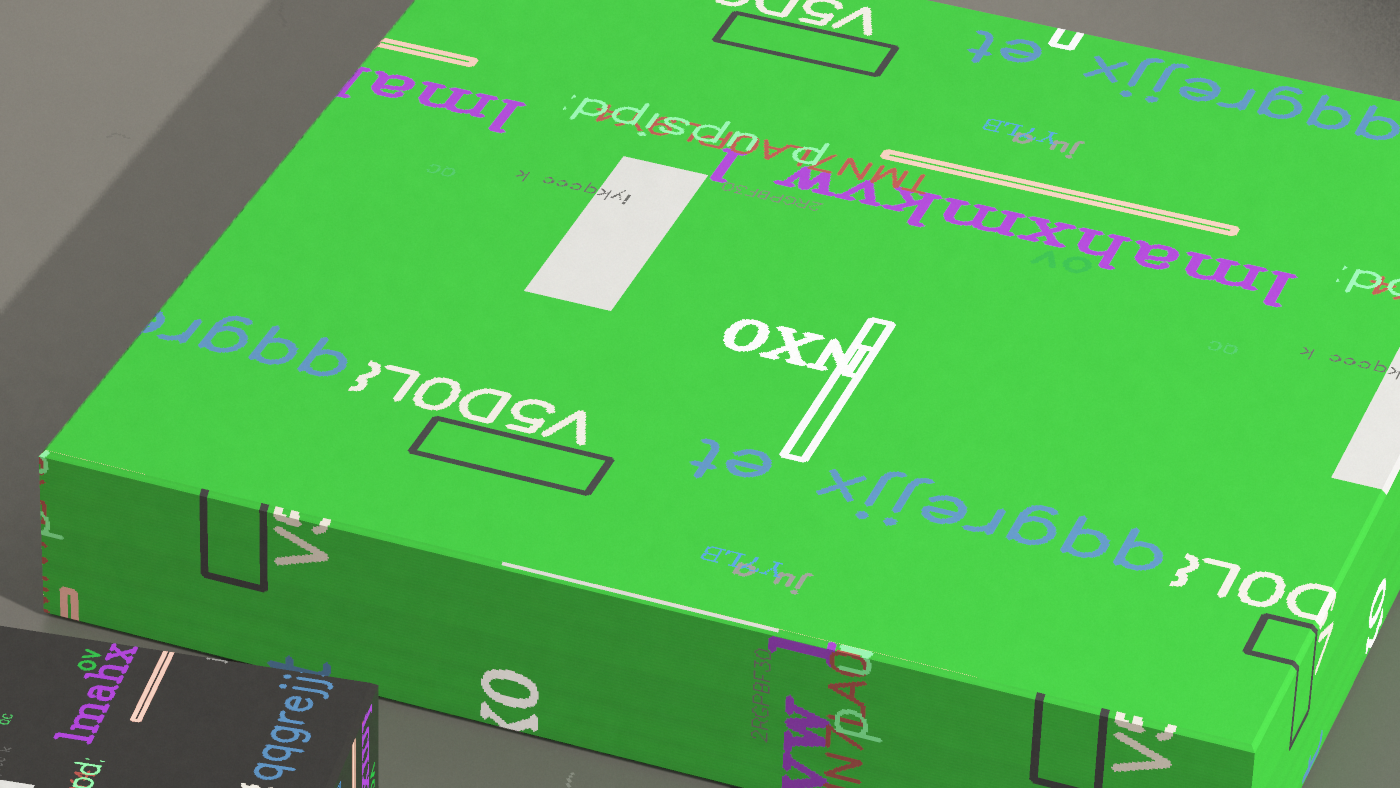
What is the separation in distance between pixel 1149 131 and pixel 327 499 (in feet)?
0.555

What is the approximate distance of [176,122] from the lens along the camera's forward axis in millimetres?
1114

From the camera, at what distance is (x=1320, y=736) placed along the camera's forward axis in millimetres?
973

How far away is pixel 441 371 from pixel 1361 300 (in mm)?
145

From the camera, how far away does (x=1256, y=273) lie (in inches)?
40.49

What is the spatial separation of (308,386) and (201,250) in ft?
0.303

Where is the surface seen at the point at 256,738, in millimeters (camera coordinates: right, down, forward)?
(-57, 44, 838)

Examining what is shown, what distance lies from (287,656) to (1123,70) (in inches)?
7.41

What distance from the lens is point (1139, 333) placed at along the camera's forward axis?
1013 mm

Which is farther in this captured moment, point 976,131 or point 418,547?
point 976,131

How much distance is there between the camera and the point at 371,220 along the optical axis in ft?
3.392

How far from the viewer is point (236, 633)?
0.983 m

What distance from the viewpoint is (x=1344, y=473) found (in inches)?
38.71

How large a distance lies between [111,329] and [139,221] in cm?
3.3

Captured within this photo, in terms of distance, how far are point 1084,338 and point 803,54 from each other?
9.3 centimetres

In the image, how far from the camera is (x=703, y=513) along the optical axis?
0.970 meters

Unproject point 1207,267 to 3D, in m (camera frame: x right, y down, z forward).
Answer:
(0.080, -0.020, 1.030)

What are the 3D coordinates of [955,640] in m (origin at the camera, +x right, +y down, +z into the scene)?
(0.037, 0.036, 0.945)

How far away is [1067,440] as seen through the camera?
3.242 ft

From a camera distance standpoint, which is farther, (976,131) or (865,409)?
(976,131)
